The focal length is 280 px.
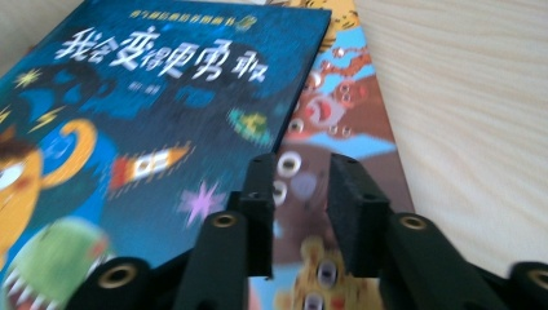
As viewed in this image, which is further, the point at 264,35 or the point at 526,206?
the point at 264,35

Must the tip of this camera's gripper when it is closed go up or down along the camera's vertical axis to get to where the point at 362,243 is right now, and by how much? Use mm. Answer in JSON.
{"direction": "down", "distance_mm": 17}

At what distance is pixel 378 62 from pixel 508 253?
137 millimetres

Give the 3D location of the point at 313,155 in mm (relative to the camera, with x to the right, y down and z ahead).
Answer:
(20, 0, 139)

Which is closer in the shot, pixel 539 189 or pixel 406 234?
pixel 406 234

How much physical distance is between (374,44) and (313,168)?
0.129 metres

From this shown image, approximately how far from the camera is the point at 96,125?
0.529 feet

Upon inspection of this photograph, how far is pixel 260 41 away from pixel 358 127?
8.4cm

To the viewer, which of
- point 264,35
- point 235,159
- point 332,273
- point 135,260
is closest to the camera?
point 135,260

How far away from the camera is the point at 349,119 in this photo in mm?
146

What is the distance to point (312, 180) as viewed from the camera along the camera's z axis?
13.2 centimetres

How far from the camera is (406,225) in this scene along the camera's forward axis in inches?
2.65

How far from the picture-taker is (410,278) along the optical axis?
2.16 inches

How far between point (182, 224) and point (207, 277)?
0.253ft

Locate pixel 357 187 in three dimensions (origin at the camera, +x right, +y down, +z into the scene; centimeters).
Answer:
(2.3, 0.9, 7.7)

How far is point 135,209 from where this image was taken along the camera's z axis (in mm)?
130

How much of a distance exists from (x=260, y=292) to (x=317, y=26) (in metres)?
0.154

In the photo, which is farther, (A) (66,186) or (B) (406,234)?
(A) (66,186)

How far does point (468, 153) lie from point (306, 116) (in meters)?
0.094

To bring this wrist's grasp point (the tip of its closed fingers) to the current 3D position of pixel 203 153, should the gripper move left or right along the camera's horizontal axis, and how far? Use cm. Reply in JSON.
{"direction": "left", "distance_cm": 4.4}

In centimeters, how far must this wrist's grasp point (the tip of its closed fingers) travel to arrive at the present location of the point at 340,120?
4.9

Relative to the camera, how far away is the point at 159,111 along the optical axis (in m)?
0.158

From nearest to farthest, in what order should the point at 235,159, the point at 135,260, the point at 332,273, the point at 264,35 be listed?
the point at 135,260 → the point at 332,273 → the point at 235,159 → the point at 264,35

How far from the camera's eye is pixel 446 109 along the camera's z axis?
172 mm

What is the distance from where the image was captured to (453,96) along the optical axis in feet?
0.577

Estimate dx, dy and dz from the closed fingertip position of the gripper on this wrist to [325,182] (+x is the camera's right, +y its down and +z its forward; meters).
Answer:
(0.015, 0.006, 0.018)

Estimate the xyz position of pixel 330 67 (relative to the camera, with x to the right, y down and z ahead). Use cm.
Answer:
(3.3, -5.1, 16.6)
